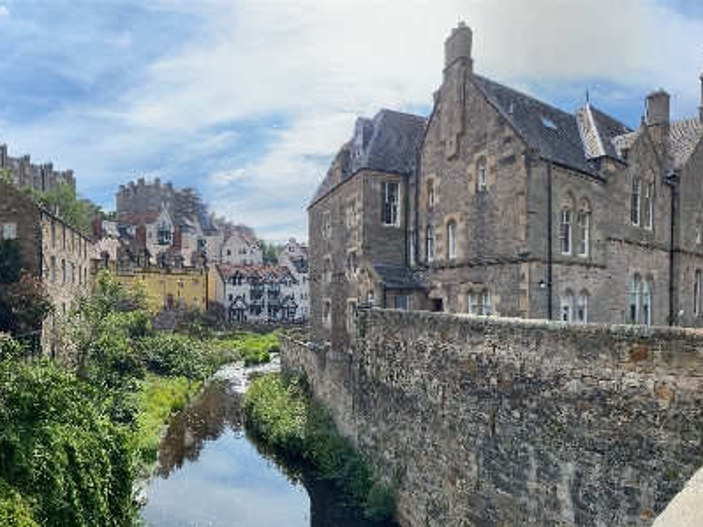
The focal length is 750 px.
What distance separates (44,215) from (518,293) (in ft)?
67.5

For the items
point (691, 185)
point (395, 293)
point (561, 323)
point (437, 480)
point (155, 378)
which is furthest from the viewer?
point (155, 378)

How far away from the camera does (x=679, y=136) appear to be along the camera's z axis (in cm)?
3774

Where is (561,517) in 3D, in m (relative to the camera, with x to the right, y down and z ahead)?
(3.86, 4.92, 15.99)

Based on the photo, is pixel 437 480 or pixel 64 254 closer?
pixel 437 480

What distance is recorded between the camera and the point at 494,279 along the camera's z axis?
27270mm

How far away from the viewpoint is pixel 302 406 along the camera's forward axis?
31168mm

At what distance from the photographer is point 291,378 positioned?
115ft

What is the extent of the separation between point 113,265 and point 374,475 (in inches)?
1898

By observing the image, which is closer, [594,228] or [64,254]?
[594,228]

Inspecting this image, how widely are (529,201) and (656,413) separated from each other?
39.7 ft

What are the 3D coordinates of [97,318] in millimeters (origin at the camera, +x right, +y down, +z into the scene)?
(-12726, 2783, 36186)

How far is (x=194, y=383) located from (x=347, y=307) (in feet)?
51.7

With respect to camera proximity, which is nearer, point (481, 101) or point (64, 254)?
point (481, 101)

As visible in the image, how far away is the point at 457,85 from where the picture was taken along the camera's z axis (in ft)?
95.4

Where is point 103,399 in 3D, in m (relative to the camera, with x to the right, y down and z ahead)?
(-9.19, 5.08, 26.71)

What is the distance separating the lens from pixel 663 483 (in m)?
14.3

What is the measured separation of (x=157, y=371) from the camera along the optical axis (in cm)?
4604

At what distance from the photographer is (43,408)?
57.8 feet

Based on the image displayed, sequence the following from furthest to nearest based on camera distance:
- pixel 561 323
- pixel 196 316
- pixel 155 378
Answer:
pixel 196 316, pixel 155 378, pixel 561 323

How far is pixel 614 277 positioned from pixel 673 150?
9.61 metres

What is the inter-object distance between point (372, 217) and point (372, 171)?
73.9 inches

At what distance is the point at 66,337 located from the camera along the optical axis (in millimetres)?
35563
